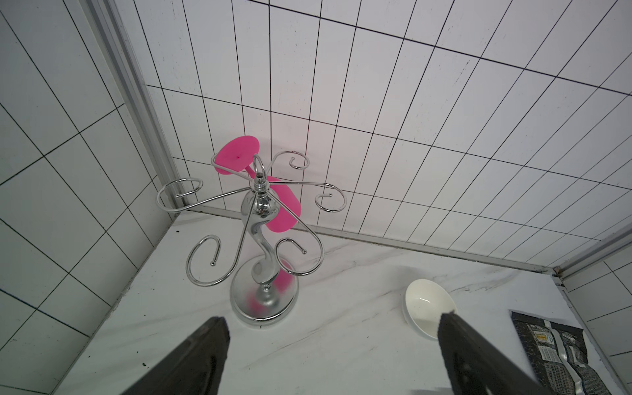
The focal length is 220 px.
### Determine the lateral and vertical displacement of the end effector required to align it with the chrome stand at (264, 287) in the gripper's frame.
Left 12.9 cm; down 28.4 cm.

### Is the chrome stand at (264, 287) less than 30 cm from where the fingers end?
No.

